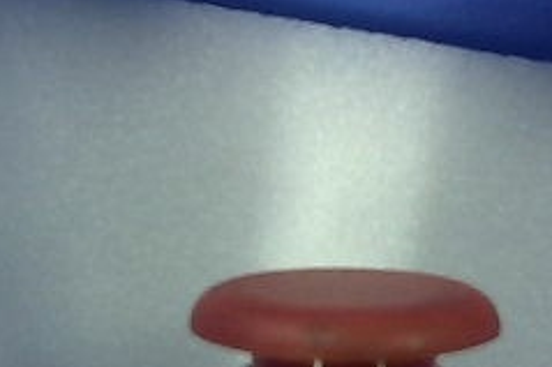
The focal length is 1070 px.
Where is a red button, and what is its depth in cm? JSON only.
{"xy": [336, 335], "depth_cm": 13.7}
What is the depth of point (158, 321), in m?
0.175
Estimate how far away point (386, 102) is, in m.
0.173
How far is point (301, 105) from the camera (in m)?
0.172
